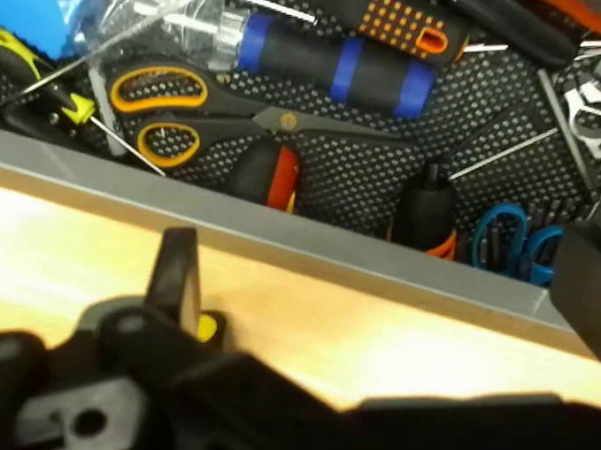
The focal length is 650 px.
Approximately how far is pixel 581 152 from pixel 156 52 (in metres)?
0.282

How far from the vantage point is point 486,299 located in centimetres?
37.6

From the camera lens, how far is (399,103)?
16.13 inches

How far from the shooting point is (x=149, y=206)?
36.7 cm

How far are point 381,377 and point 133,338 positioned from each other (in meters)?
0.265

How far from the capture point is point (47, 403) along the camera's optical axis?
0.098 metres

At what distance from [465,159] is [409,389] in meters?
0.166

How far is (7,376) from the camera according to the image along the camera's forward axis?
0.096 metres

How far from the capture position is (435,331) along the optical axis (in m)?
0.337

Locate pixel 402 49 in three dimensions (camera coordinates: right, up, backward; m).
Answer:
(0.062, 0.107, -0.398)

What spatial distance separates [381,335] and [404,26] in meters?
0.183

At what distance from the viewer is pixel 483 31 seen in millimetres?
395

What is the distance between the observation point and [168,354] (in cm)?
10.0

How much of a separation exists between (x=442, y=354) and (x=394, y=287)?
0.141 ft

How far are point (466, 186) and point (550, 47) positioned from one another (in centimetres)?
10.4

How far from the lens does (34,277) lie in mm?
346

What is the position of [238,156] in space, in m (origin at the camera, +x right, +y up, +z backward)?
(-0.043, 0.048, -0.450)

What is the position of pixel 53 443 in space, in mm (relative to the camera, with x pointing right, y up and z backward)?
(-39, -34, -101)
